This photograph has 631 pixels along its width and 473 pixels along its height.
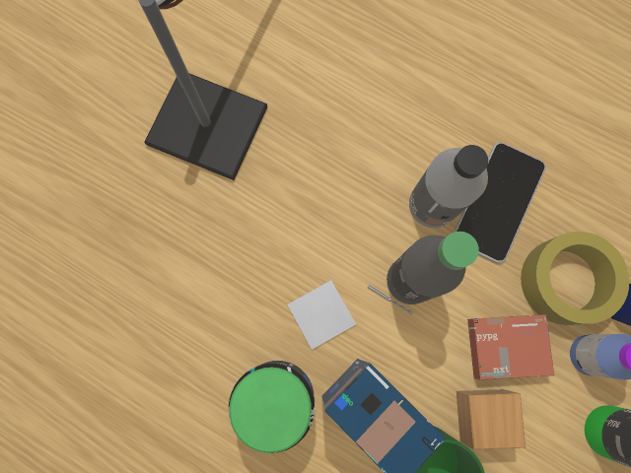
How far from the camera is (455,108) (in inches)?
28.51

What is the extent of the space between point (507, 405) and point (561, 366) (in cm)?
11.1

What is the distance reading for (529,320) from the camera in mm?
646

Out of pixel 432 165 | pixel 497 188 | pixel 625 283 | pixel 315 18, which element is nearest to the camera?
pixel 432 165

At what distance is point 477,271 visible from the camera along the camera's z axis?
2.244 feet

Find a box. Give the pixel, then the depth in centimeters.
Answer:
(381, 420), 50.3 centimeters

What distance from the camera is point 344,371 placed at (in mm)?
661

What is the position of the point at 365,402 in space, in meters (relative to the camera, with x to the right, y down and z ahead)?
(0.046, 0.152, 0.506)

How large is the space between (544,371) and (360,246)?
0.845 ft

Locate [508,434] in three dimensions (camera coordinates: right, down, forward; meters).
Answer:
(0.207, 0.213, 0.594)

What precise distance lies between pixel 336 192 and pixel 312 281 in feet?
0.385

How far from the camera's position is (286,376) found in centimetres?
54.2

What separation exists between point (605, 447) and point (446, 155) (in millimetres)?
366

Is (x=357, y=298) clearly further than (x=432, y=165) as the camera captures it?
Yes

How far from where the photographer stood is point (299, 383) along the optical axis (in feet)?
1.774

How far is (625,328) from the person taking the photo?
0.672 metres

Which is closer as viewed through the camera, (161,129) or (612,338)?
(612,338)

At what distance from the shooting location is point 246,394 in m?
0.538
